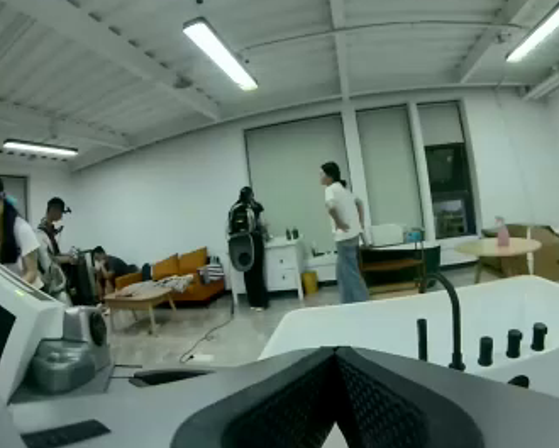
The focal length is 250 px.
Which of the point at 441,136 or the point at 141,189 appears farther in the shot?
the point at 141,189

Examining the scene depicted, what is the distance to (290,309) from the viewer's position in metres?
2.845

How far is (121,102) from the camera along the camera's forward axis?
3.007 meters

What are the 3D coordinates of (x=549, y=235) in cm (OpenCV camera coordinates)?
(267.9, 11.9, 168.6)

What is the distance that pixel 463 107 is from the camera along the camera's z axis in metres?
2.810

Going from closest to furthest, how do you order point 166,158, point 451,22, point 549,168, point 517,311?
point 517,311, point 451,22, point 549,168, point 166,158

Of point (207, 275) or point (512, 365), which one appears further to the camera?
point (207, 275)

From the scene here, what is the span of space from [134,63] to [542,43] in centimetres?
429.6

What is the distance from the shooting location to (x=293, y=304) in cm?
298.0

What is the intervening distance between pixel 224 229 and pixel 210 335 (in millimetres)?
1679

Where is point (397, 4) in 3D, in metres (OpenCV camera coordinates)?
(0.897, -1.905, 1.629)

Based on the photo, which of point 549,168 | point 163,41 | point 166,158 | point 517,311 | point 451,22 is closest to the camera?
point 517,311

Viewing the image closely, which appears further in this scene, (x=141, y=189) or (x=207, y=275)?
(x=141, y=189)

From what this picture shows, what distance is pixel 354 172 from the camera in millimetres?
3303

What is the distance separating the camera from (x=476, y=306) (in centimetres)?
107.2

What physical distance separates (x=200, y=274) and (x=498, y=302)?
3.187m

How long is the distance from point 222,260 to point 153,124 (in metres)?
2.369

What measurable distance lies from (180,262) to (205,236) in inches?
21.81

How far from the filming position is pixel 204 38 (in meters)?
1.698

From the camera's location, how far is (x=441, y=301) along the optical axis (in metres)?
1.138

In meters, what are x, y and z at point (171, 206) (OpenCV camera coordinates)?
(-1.716, -0.278, 4.096)

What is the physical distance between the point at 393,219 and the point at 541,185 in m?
2.322

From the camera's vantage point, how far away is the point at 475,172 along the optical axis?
2802 millimetres
